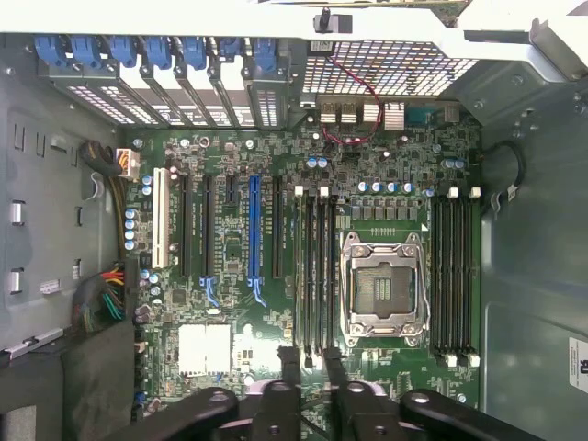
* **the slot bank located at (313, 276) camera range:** 32.5 centimetres
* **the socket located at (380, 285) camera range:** 32.6 centimetres
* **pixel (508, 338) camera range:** 29.3 centimetres
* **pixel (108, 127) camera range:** 30.5 centimetres
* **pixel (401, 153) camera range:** 33.1 centimetres
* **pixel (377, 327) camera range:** 32.4 centimetres
